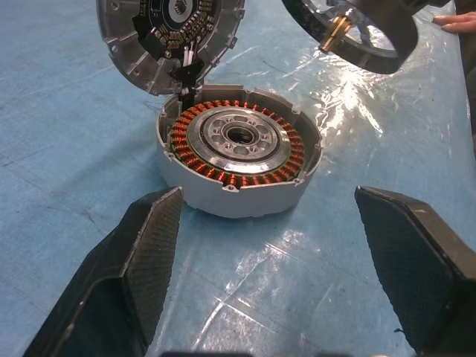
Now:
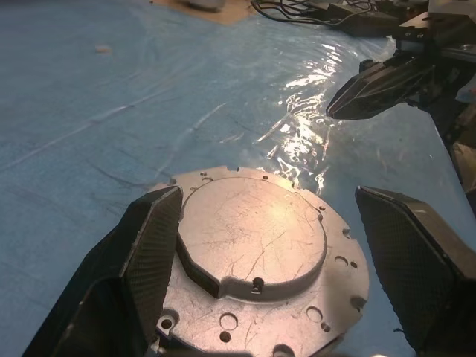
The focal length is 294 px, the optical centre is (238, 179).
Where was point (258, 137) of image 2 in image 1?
[282, 74]
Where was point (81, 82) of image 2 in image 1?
hidden
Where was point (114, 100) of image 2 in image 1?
hidden
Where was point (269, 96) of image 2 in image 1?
[298, 42]
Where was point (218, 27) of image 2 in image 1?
out of view
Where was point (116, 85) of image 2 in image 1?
hidden
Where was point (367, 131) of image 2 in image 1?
[388, 79]
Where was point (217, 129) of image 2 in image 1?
[246, 65]
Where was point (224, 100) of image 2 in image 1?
[256, 43]
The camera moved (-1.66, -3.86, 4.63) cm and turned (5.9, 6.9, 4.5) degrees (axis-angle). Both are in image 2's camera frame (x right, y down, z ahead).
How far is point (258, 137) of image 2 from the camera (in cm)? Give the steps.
In image 1: (282, 74)
Lens distortion: small
Without the rotation = (282, 74) rotated by (-5.9, -6.9, -4.5) degrees = (239, 106)
Shift in y = 106 - 137 = -31 px
Pixels from centre = 106 - 179 = -73 px
Depth = (focal length × move down - pixels from centre × move ahead) / shift = (294 × (-3.86) - (-73) × 4.63) / (-31) = (-1134.84 - (-337.99)) / (-31) = -796.85 / (-31) = 25.7 cm
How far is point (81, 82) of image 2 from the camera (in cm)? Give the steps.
In image 1: hidden, so can't triangulate
Estimated depth ≈ 27.0 cm
